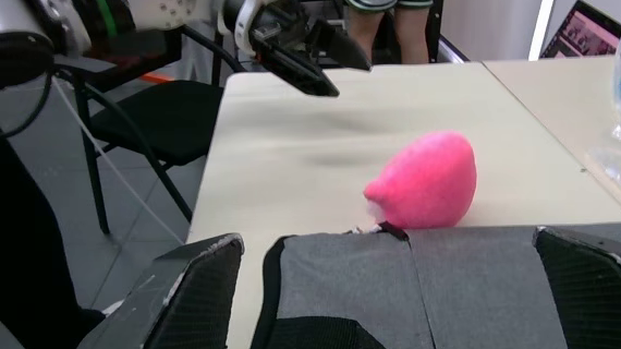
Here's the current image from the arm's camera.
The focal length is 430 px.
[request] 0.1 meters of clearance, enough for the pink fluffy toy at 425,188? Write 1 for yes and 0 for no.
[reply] 1
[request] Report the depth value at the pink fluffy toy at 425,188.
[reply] The depth is 11.9 inches.
